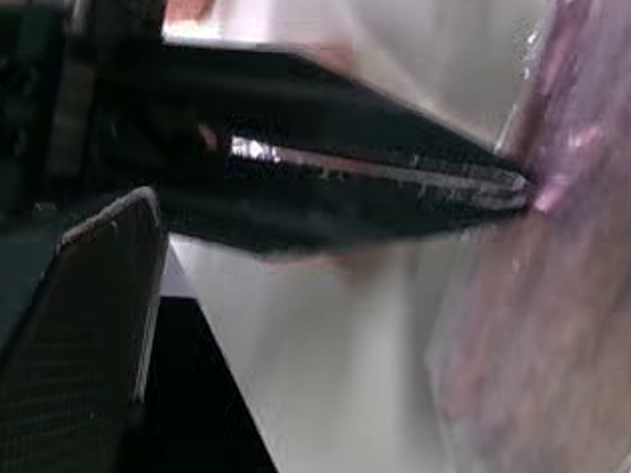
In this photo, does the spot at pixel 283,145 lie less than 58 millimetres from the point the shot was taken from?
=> No.
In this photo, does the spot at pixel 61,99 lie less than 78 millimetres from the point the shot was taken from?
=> No.
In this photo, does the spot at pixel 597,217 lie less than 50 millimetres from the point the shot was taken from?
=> No.
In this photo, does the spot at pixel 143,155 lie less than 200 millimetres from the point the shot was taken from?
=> Yes.
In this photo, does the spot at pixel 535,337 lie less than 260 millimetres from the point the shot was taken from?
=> Yes.
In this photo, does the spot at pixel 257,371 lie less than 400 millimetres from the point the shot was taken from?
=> Yes.
